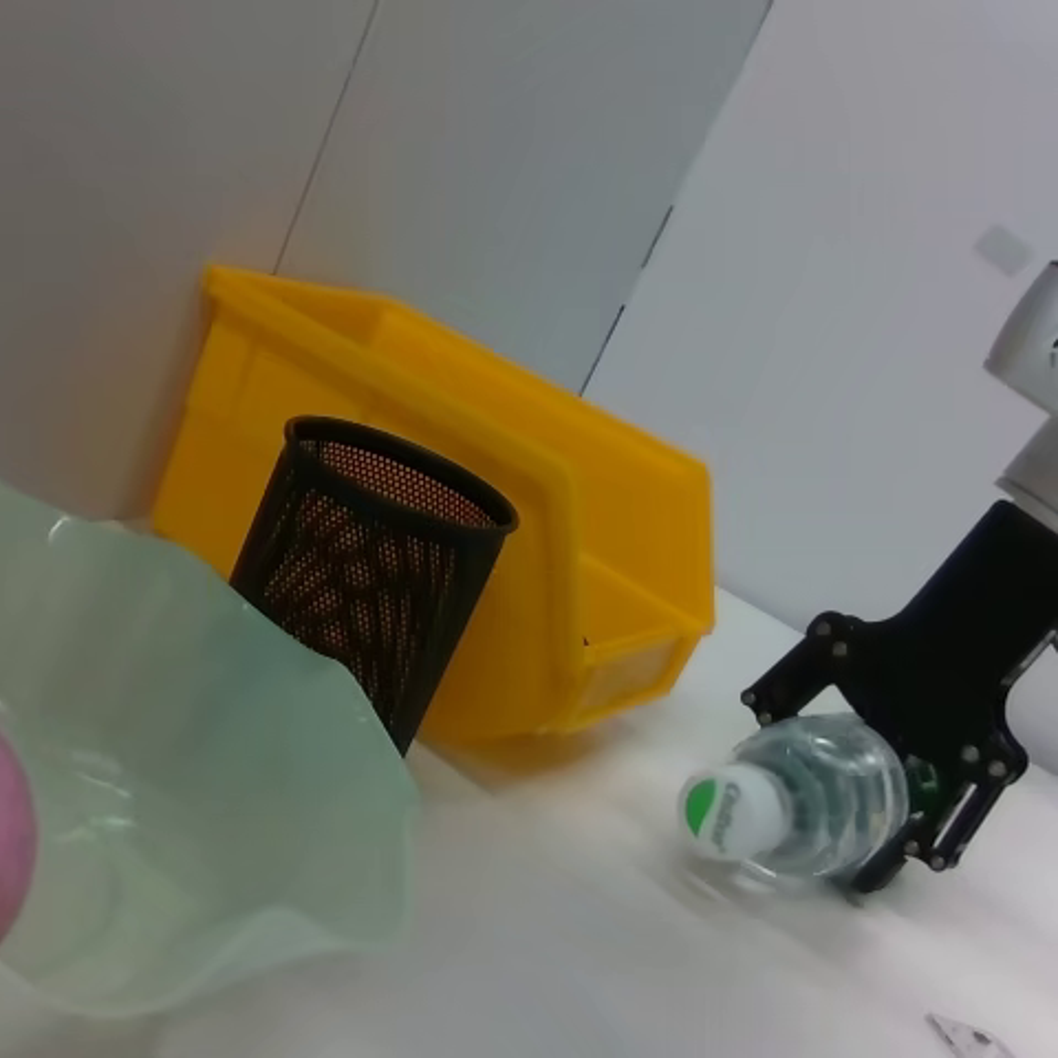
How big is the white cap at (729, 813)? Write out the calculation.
True size: about 3.8 cm
Opposite edges: (684, 828), (785, 797)
Apparent size = sqrt((785 - 684)^2 + (828 - 797)^2) = 106 px
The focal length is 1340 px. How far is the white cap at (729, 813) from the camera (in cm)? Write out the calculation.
Distance from the camera = focal length * true size / apparent size = 1340 * 3.8 / 106 = 48.0 cm
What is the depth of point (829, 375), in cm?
86.0
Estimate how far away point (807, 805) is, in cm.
48.0
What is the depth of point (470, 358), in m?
0.626
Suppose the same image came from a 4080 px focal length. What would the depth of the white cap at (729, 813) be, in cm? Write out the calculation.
Distance from the camera = focal length * true size / apparent size = 4080 * 3.8 / 106 = 146.3 cm
